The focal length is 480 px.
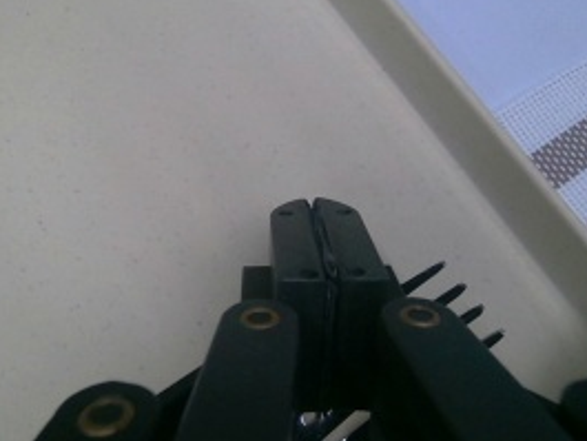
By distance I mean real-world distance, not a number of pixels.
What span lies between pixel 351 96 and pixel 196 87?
0.140 feet

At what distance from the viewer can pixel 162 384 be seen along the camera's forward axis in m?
0.106

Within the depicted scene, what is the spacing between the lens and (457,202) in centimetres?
12.7

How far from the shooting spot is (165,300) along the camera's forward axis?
11.1cm

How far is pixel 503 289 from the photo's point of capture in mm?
121

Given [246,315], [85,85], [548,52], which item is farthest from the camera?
[548,52]

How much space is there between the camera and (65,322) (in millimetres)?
107

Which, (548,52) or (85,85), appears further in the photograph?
(548,52)

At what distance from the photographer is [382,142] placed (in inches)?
5.11

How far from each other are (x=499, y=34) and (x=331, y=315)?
0.118 meters

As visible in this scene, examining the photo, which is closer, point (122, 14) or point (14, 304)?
point (14, 304)

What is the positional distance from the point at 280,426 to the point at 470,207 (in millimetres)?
92

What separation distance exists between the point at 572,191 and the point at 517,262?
1.17 inches

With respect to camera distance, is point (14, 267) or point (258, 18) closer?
point (14, 267)

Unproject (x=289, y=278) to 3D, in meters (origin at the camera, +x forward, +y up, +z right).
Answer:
(0.075, -0.009, -0.001)

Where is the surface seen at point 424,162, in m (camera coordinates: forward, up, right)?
(0.130, 0.015, 0.035)

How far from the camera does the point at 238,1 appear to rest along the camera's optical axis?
139mm

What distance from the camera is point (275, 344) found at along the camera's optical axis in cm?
6.4

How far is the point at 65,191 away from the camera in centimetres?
11.6

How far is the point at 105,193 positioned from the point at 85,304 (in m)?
0.027

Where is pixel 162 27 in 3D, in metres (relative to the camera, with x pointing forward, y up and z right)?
(0.134, 0.055, -0.037)

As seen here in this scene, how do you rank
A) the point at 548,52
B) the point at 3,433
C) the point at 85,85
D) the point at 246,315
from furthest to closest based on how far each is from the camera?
the point at 548,52
the point at 85,85
the point at 3,433
the point at 246,315
